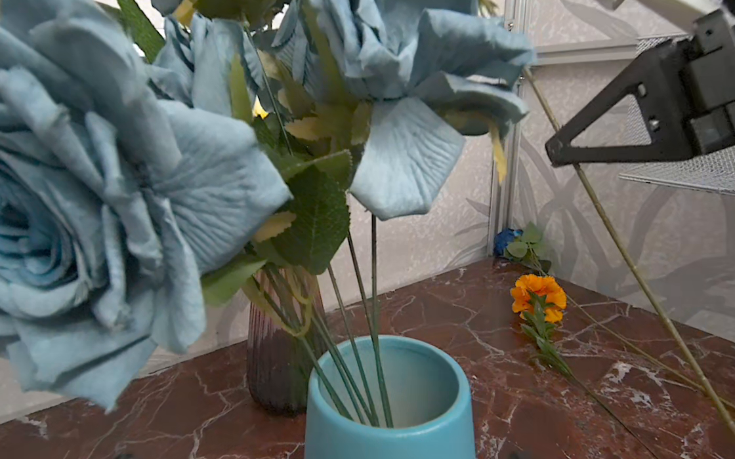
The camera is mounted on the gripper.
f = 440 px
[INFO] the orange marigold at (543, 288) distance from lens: 69.8 cm
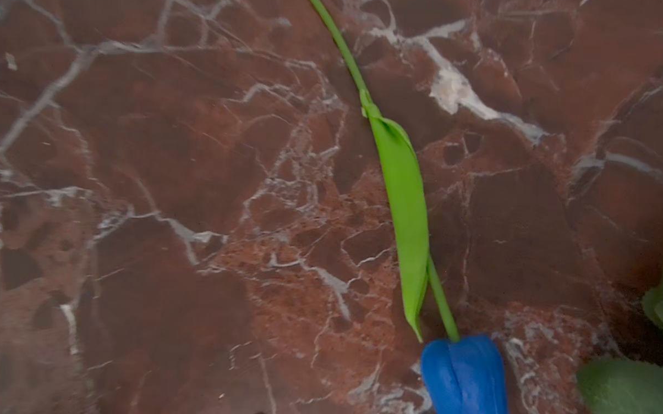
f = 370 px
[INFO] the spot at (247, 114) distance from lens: 22.1 cm
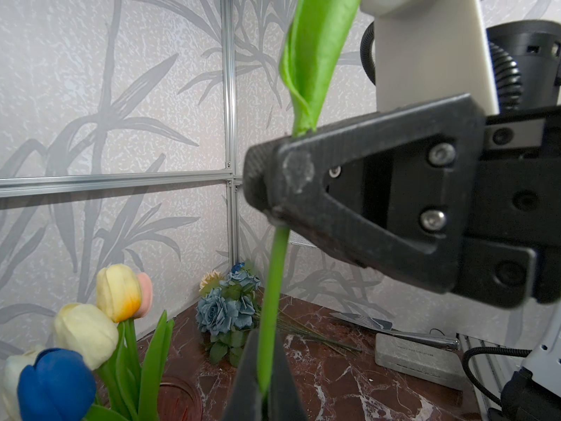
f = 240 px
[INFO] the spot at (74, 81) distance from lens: 46.1 cm
